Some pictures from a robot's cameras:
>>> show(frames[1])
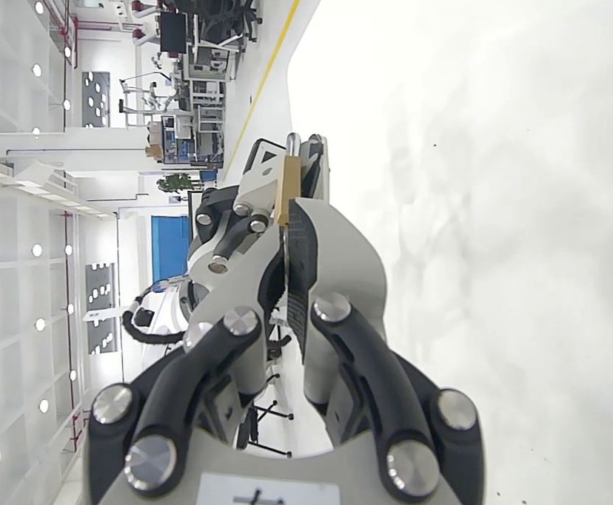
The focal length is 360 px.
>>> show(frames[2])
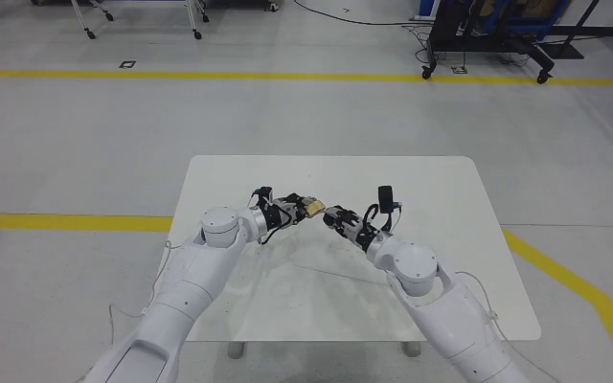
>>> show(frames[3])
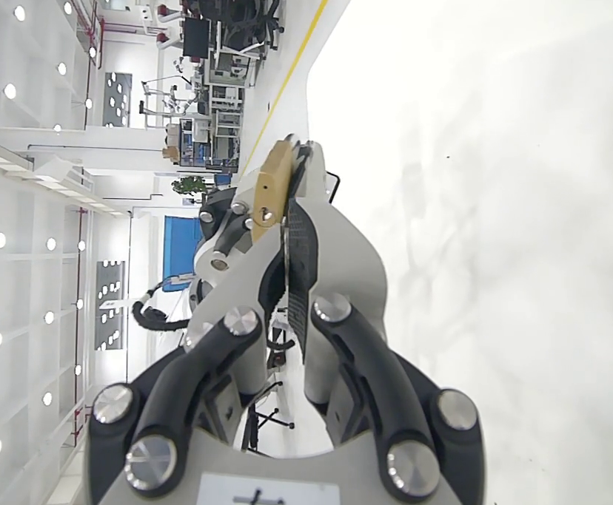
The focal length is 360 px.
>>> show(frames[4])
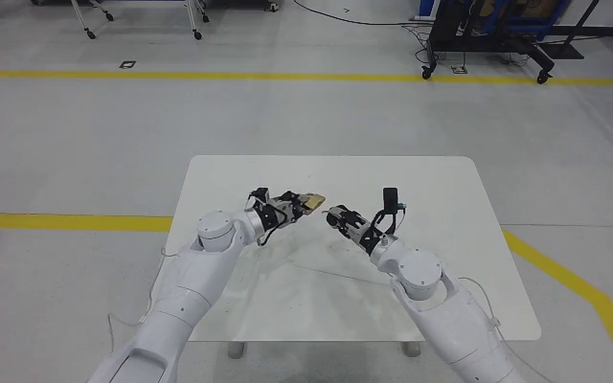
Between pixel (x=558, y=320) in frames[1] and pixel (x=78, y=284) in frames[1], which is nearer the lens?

Pixel (x=558, y=320) in frames[1]

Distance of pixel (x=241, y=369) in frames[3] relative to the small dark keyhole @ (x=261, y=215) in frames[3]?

101 millimeters

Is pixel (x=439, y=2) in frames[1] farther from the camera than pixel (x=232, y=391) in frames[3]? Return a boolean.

True

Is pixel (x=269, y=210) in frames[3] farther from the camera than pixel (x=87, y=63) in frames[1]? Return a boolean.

False

